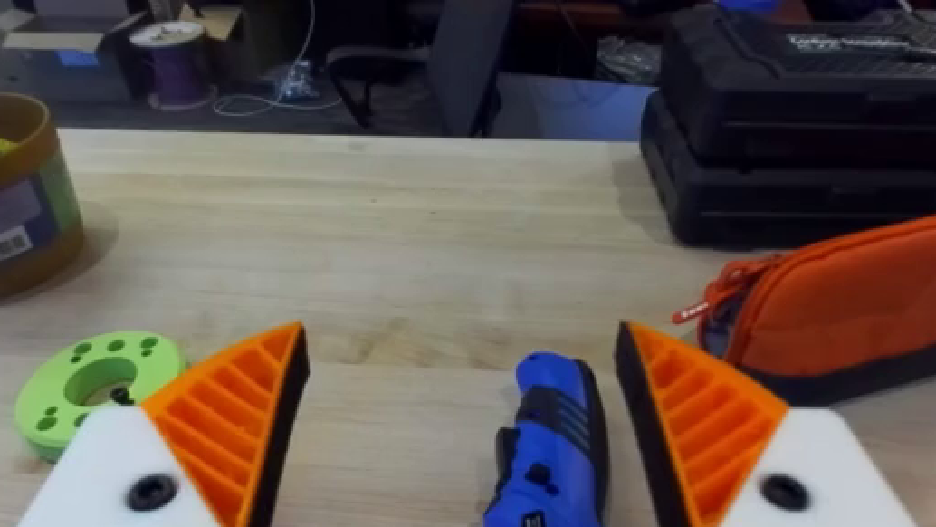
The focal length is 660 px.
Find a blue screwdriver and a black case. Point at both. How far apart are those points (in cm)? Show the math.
Blue screwdriver: pixel (540, 507), depth ≈ 28.1 cm
Black case: pixel (851, 118), depth ≈ 43.7 cm
Gap in the image plane ≈ 30.9 cm
Depth gap = 43.7 - 28.1 = 15.6 cm
Straight-line distance = √(gap in the image plane² + depth gap²) = √(30.9² + 15.6²) = 34.6 cm
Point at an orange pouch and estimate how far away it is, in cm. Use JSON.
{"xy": [888, 299], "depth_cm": 34.9}
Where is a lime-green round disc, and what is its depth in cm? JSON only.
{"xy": [91, 384], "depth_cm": 38.6}
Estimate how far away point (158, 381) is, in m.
0.37
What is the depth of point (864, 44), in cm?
48.7
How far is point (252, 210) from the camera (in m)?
0.54
